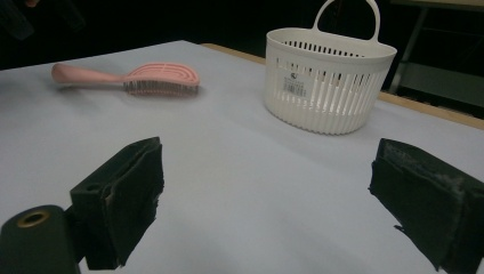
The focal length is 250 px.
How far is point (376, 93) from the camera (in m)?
0.300
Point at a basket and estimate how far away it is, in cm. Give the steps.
Location: (328, 74)
Edges: (266, 67), (389, 67)
Apparent span = 389 - 266 = 123 px
Physical span ≈ 14.4 cm
Depth = focal length · physical span / apparent span = 250 · 14.4 / 123 = 29.3 cm
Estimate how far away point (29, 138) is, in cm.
28.4
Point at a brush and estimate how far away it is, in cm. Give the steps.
Location: (142, 77)
Edges: (54, 79), (199, 79)
Apparent span = 199 - 54 = 145 px
Physical span ≈ 22.6 cm
Depth = focal length · physical span / apparent span = 250 · 22.6 / 145 = 39.0 cm
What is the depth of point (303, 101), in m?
0.301
